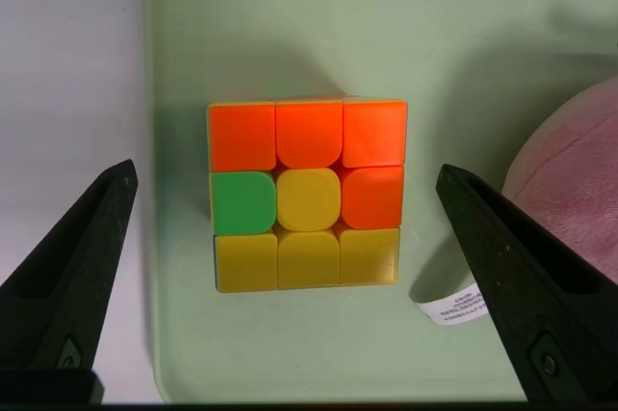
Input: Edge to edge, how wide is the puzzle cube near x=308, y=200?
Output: 2.2 inches
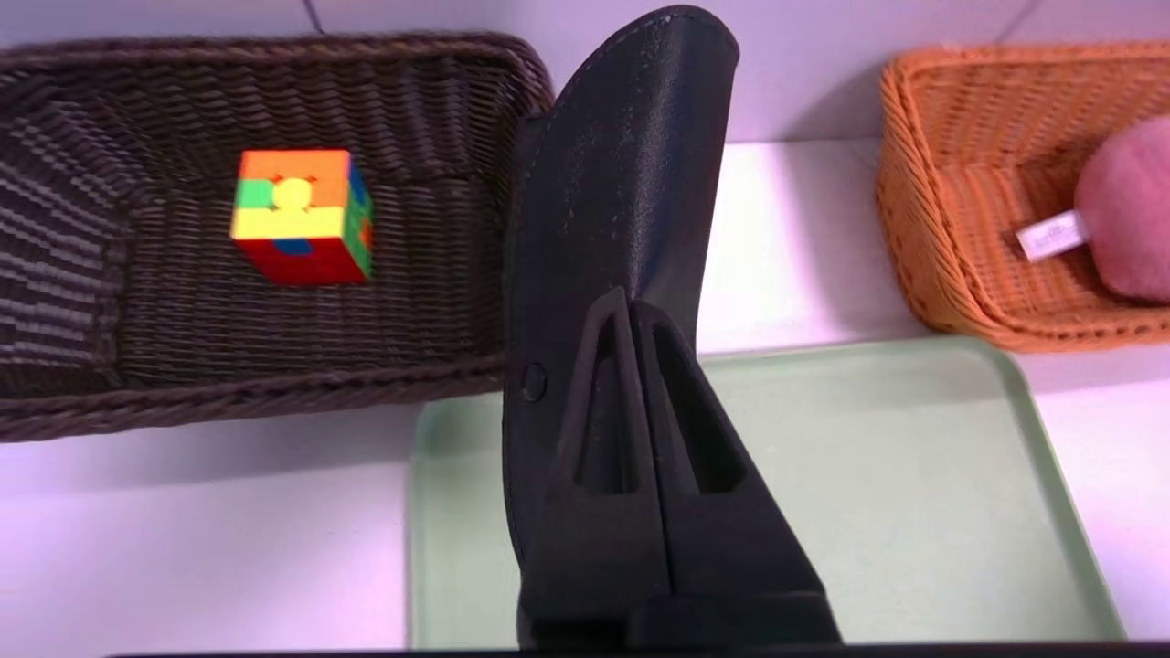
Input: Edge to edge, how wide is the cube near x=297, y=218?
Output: 2.9 inches
